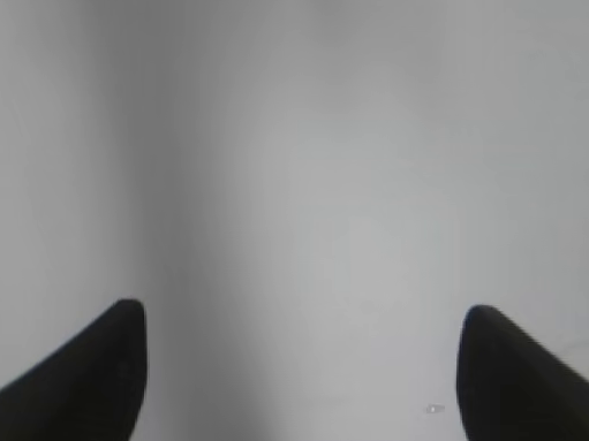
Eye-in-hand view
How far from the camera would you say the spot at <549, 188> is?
About 271 millimeters

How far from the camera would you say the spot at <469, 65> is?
About 257 millimeters

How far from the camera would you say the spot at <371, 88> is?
About 260 millimeters

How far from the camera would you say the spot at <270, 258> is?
About 283 millimeters

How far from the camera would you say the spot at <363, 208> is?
About 275 millimeters

